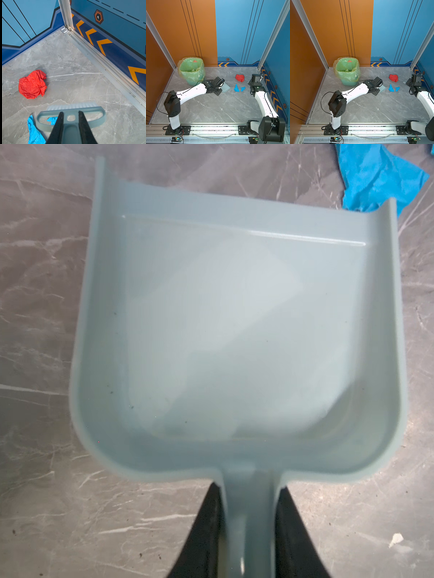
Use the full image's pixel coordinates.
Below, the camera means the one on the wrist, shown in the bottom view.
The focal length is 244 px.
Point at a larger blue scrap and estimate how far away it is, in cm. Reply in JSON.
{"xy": [378, 177], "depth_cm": 20.0}
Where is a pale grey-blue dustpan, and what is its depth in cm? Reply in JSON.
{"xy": [239, 332], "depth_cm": 11.2}
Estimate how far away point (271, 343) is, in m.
0.113
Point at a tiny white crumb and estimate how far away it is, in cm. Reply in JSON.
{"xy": [395, 539], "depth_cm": 19.7}
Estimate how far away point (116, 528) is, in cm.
21.5
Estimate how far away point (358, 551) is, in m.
0.199
